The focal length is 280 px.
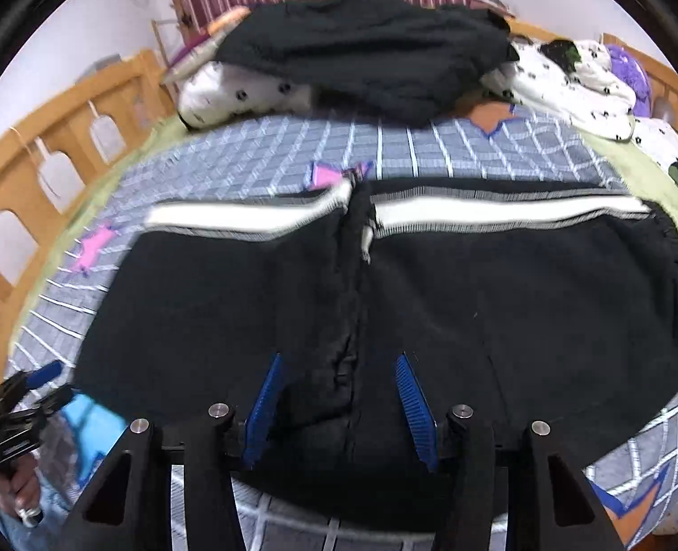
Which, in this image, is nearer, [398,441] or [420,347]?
[398,441]

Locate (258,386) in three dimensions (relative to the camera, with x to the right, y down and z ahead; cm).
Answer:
(-2.9, 4.0, 9.0)

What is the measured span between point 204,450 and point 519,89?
71.6cm

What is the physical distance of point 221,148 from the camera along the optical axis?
446 mm

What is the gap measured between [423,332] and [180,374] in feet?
0.570

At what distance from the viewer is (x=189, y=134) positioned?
24.93 inches

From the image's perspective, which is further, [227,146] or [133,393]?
[227,146]

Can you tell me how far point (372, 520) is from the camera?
10.2cm

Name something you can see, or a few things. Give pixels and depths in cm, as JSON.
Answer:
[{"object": "pants", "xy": [513, 296], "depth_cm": 16.6}]

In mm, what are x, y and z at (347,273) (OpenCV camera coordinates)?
(6, -1, 188)

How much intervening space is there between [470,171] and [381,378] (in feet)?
0.861

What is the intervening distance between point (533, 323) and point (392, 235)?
0.130m

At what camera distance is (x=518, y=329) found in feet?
0.495

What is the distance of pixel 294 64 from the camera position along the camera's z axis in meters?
0.362

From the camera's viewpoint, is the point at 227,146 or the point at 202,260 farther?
the point at 227,146

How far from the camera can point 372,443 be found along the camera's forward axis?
0.131 metres

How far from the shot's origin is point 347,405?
0.478ft

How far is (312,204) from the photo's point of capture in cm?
24.3
